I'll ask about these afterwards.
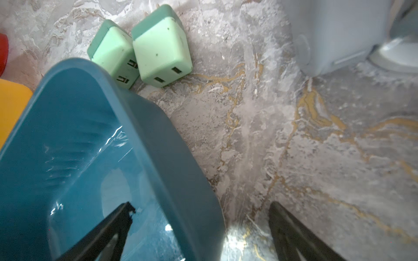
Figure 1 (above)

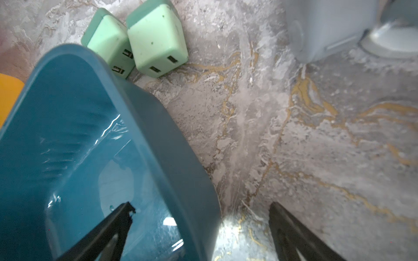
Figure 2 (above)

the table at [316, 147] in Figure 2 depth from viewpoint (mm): 91
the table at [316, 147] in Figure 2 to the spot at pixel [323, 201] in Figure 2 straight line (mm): 31
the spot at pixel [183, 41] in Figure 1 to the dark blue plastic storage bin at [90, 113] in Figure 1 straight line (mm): 100
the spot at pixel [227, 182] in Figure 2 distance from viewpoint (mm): 111
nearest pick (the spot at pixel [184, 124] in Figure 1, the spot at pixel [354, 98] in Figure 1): spot at pixel [354, 98] in Figure 1
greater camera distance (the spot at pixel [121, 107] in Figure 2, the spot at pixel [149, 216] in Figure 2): spot at pixel [149, 216] in Figure 2
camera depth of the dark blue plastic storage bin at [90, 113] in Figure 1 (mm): 131
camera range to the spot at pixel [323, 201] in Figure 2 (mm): 89
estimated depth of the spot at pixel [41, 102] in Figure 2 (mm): 111
